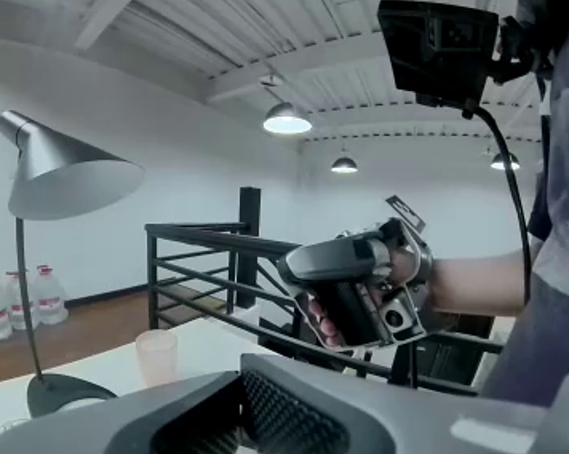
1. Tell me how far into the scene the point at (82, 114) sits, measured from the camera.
165.7cm
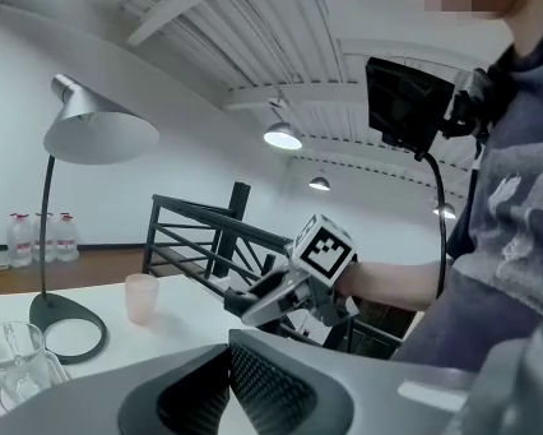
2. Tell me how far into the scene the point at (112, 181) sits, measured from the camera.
175.4cm
